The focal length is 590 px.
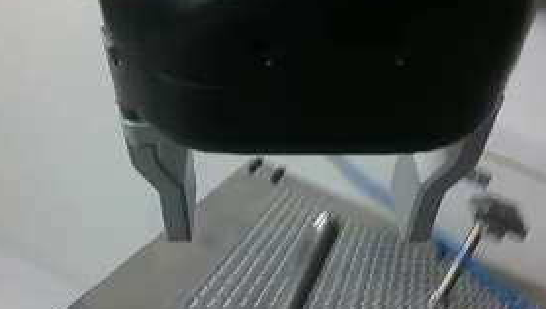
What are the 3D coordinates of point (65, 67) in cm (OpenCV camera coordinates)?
(-45.8, -19.2, 131.8)

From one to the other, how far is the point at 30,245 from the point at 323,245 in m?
1.393

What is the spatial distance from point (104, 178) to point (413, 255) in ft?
2.926

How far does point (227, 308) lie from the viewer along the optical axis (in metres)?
0.437

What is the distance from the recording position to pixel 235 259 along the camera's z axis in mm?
508

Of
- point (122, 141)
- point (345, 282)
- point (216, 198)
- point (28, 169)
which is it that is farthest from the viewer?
point (28, 169)

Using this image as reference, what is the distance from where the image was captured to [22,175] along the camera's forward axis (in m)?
1.425

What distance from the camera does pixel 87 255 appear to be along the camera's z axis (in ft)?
4.675

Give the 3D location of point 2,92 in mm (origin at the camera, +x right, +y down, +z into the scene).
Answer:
(-629, -143, 1385)

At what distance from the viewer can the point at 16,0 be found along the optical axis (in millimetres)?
1317

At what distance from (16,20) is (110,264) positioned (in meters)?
0.596

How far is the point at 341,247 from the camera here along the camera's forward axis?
606 mm

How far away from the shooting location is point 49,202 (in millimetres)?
1420

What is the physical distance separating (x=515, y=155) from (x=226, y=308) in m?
0.904

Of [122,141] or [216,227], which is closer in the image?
[216,227]

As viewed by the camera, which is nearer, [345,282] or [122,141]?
[345,282]

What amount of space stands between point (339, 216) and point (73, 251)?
0.958 meters

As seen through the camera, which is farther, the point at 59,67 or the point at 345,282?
the point at 59,67

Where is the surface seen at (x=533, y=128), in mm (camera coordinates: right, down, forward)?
(558, -55, 1309)

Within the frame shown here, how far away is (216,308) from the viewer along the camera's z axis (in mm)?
432

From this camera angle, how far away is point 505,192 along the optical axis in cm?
113.2

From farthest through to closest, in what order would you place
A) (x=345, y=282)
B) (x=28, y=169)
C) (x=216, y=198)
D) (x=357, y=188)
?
1. (x=28, y=169)
2. (x=357, y=188)
3. (x=216, y=198)
4. (x=345, y=282)
